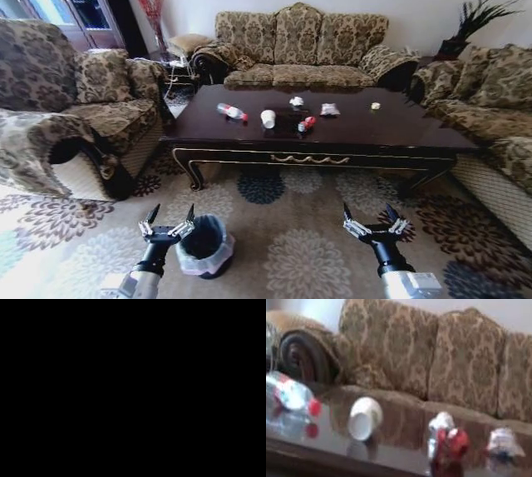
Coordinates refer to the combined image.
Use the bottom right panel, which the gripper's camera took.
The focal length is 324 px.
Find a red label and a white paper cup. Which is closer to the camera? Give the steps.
Red label: at (290, 393), depth ≈ 93.8 cm
White paper cup: at (363, 417), depth ≈ 83.1 cm
Comparison: 83.1 < 93.8
Closer to the camera: white paper cup
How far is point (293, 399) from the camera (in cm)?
94.0
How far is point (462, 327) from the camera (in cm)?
264.1
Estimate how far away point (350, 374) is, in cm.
215.0
